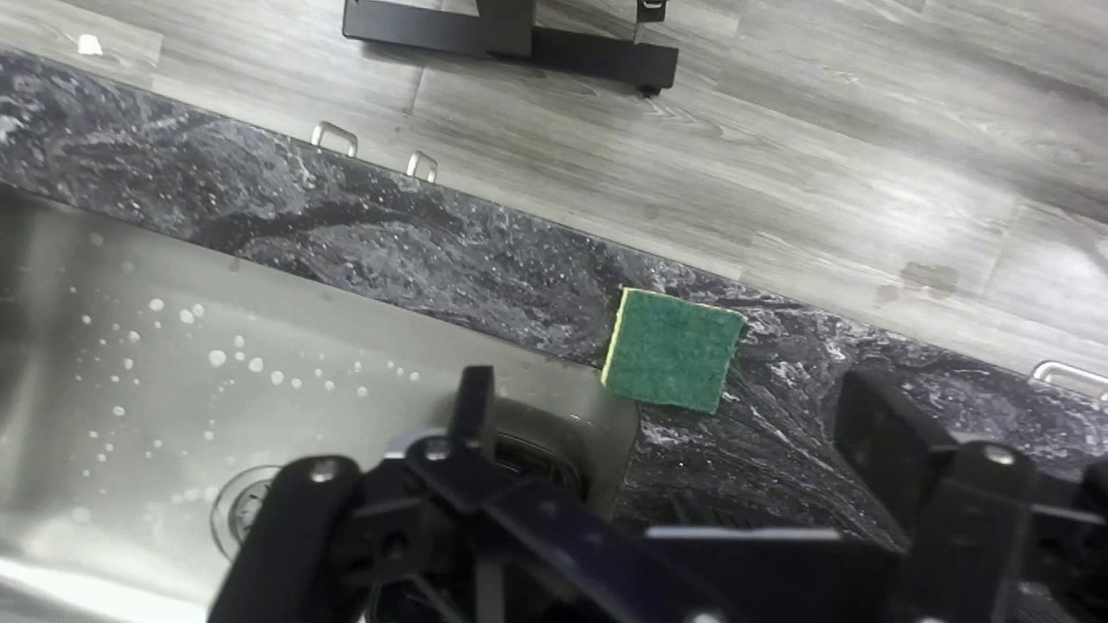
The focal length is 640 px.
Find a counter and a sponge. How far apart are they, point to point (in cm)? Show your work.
Counter: pixel (468, 260), depth ≈ 41.9 cm
Sponge: pixel (670, 350), depth ≈ 41.8 cm
Gap across the image ≈ 14.5 cm
Depth gap = 41.9 - 41.8 = 0.1 cm
Distance = √(gap across the image² + depth gap²) = √(14.5² + 0.1²) = 14.5 cm
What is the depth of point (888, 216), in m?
1.365
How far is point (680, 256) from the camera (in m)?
1.378
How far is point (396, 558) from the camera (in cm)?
11.5
